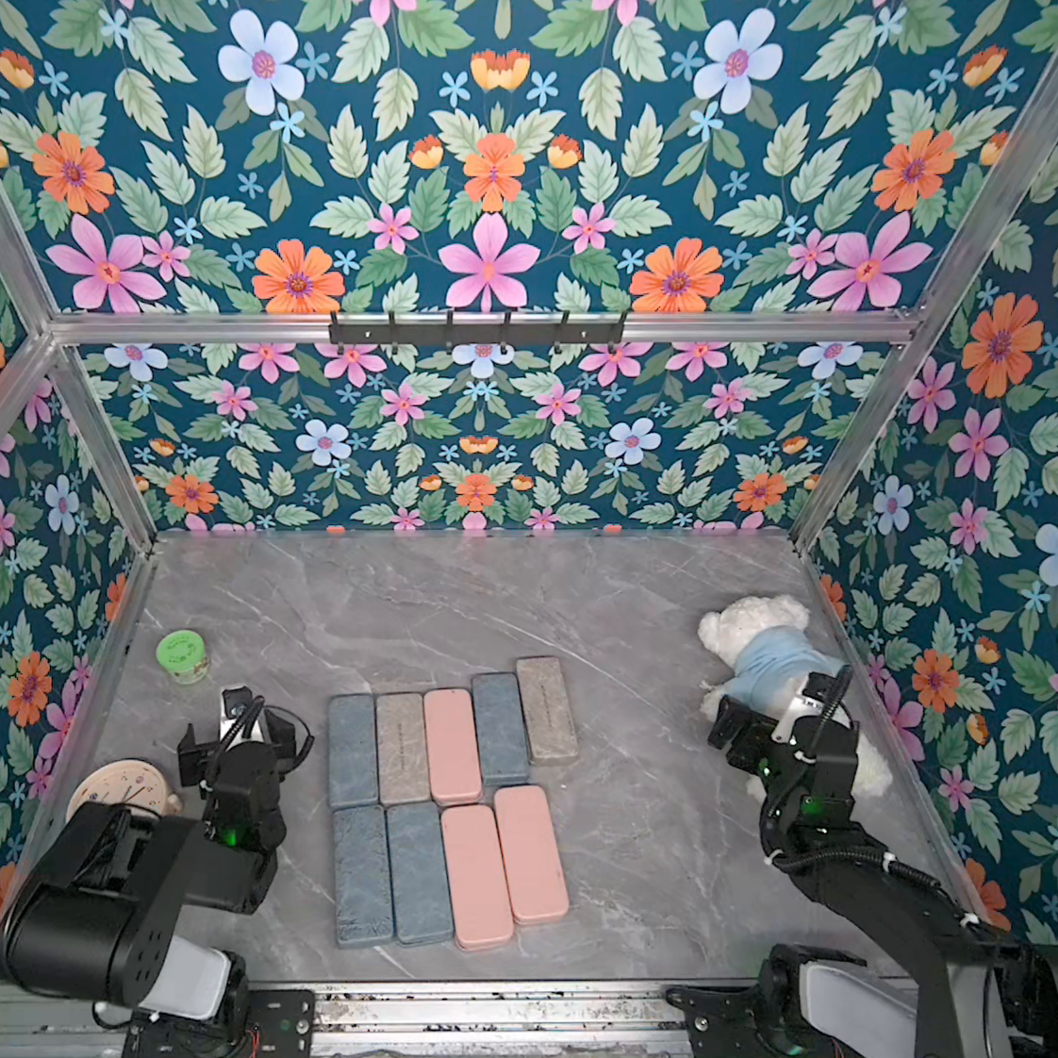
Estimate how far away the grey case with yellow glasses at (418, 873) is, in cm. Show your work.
Physical span ≈ 15.9 cm
Endpoints: (413, 803), (424, 943)
Apparent span = √((424 - 413)² + (943 - 803)²) = 140 px
Focal length ≈ 690 px
Depth = focal length · physical span / apparent span = 690 · 15.9 / 140 = 78.4 cm
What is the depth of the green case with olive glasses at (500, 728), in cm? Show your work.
Physical span ≈ 16.5 cm
Endpoints: (492, 672), (507, 785)
Apparent span = √((507 - 492)² + (785 - 672)²) = 114 px
Depth = focal length · physical span / apparent span = 690 · 16.5 / 114 = 99.9 cm
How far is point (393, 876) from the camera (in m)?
0.828
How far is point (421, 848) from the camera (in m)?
0.850
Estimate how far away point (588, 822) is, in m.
0.903
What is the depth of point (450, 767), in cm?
91.5
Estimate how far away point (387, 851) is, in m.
0.847
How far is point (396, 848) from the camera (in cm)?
85.1
